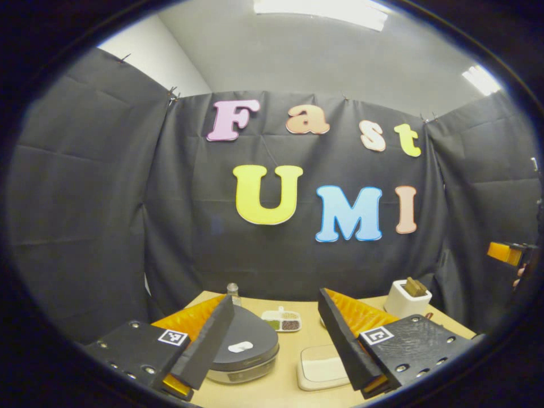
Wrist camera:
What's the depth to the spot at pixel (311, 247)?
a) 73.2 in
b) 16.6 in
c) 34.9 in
c
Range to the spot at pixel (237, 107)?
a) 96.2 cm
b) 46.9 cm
a
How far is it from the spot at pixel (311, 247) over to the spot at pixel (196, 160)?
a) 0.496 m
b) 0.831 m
b
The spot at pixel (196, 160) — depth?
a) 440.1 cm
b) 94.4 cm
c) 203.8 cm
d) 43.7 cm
b
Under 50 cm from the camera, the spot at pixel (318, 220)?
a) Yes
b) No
b
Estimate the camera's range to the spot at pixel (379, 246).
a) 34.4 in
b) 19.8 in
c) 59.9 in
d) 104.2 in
a
